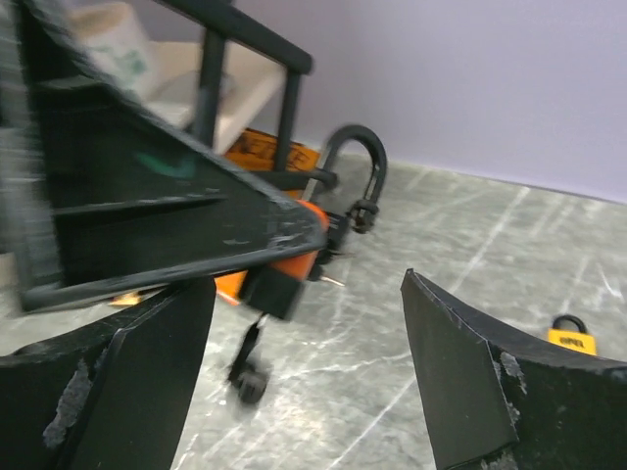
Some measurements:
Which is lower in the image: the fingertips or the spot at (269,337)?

The spot at (269,337).

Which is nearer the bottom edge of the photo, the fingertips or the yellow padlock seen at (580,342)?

The yellow padlock seen at (580,342).

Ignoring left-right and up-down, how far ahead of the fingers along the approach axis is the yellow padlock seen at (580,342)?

Approximately 9.1 centimeters.

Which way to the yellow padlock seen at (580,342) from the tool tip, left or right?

Right.

